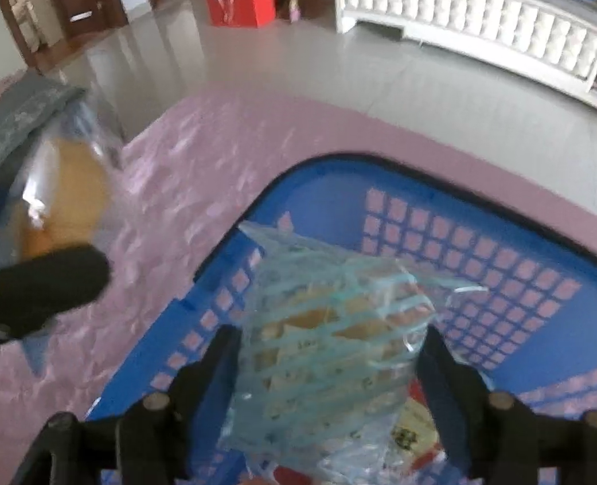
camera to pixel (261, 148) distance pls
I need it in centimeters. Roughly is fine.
Roughly 35 centimeters
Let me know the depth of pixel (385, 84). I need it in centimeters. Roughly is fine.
Roughly 111 centimeters
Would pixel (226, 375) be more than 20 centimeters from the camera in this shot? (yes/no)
No
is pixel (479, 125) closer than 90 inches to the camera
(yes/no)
Yes
